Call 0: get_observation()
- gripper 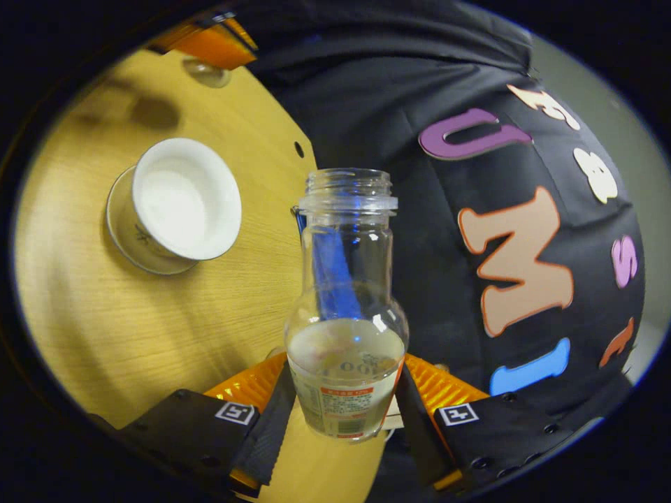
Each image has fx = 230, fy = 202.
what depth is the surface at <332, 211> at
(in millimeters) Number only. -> 82
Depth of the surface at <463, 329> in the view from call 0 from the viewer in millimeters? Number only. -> 481
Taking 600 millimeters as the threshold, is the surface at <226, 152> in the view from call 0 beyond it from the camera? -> No
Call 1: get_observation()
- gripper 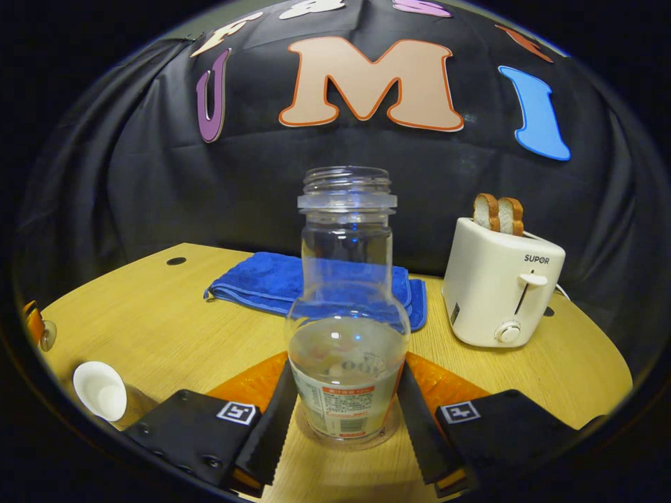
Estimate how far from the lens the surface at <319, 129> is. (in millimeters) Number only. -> 406
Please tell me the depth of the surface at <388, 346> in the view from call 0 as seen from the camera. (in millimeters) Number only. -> 87
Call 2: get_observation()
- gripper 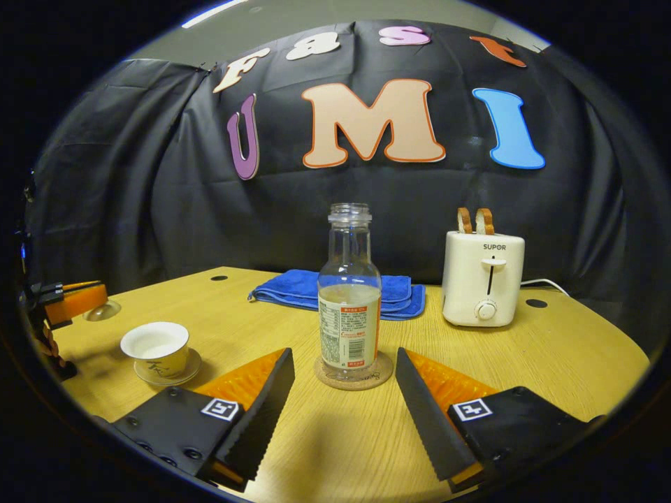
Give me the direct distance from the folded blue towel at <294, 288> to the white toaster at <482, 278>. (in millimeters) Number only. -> 389
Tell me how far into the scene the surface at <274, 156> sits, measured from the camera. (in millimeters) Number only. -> 636
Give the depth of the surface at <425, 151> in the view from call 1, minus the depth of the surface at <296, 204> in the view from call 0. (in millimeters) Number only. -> -102
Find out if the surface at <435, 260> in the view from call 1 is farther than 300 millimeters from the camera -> Yes
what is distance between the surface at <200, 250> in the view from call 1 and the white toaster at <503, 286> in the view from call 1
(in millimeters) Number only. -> 741
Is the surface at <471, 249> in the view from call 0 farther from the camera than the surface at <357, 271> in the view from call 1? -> Yes
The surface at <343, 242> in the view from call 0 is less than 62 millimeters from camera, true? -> No
